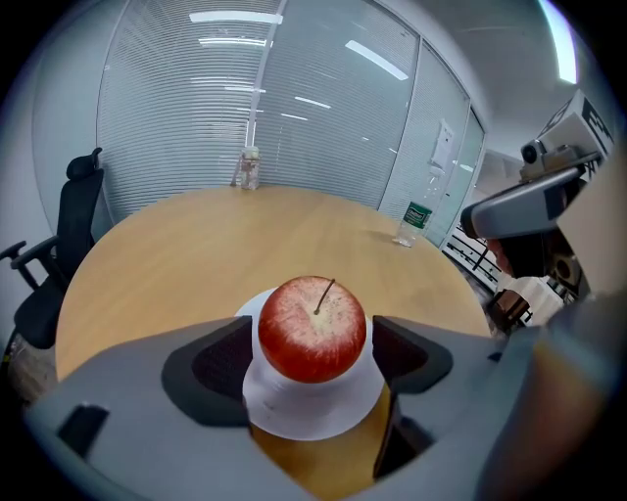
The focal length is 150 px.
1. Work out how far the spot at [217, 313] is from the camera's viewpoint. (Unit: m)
0.132 m.
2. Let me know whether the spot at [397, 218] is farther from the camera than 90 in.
Nope.
